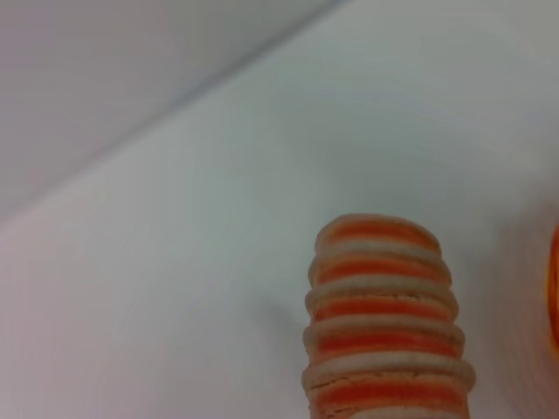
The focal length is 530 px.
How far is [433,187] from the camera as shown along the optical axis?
0.322 m

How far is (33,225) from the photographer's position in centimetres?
31.2

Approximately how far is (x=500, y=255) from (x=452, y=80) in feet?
0.433

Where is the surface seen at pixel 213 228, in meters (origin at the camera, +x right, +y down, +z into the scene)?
(-0.035, 0.010, 0.311)

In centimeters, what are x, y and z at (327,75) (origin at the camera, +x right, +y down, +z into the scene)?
(3.8, -9.5, 37.1)

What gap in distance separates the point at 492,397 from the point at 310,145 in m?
0.176

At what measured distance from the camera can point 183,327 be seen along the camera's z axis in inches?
11.04

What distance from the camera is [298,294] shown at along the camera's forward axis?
0.949ft

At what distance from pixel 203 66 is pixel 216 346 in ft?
0.664

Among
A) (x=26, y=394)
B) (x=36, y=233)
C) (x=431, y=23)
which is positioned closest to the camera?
(x=26, y=394)

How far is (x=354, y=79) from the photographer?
0.369 m

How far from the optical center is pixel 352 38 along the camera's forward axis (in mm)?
389

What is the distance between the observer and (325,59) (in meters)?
0.379

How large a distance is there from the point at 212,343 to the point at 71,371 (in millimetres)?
71

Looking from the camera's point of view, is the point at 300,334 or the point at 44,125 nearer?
the point at 300,334

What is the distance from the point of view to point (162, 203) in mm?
320

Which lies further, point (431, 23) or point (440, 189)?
point (431, 23)

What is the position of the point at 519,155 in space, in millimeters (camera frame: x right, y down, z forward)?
(152, -35, 332)

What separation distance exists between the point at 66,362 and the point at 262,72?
224mm

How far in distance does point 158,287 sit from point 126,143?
103 mm

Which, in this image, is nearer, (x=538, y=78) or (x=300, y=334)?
(x=300, y=334)

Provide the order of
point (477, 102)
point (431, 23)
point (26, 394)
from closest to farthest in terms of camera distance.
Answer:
point (26, 394)
point (477, 102)
point (431, 23)

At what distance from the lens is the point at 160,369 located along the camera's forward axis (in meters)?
0.269
